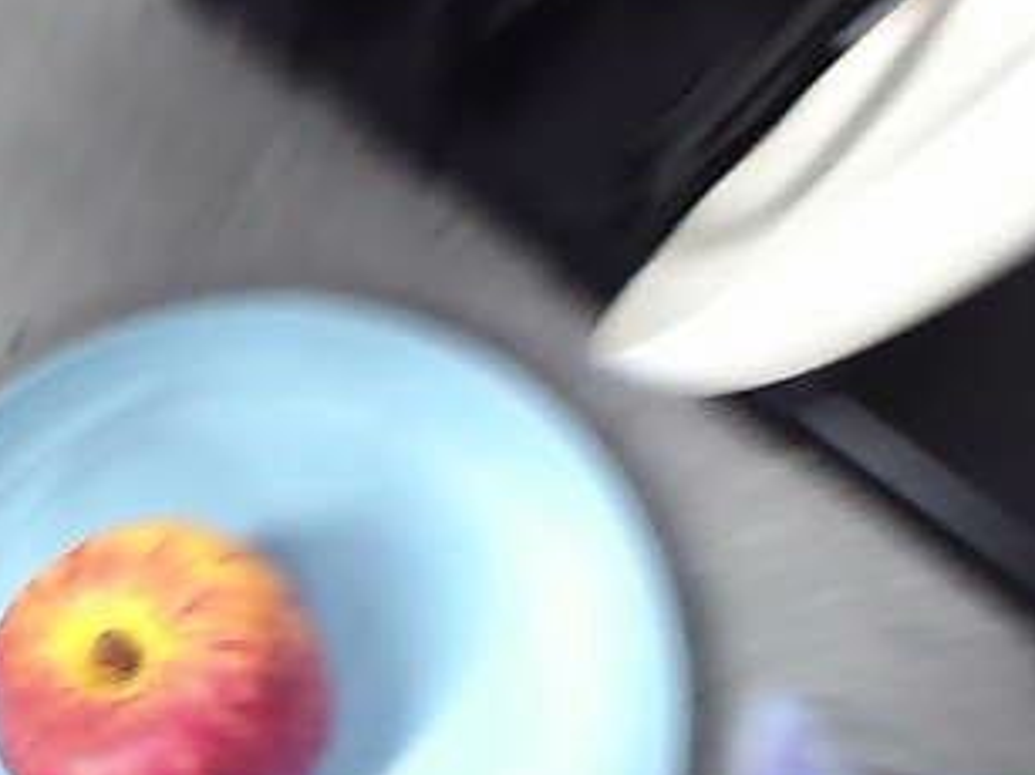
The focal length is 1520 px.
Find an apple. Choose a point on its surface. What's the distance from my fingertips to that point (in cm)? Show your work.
Where the fingertips would meet: at (379, 733), depth ≈ 13.4 cm
Apple: at (156, 682), depth ≈ 30.4 cm
Ahead = object depth - fingertip depth = 30.4 - 13.4 = 17.0 cm
Right of the fingertips ≈ -4.5 cm
Down from the fingertips ≈ 2.3 cm
Total distance = √(ahead² + right² + down²) = √(17.0² + (-4.5)² + 2.3²) = 17.7 cm
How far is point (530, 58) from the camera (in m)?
0.426
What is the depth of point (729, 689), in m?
0.364
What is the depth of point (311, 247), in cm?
41.9
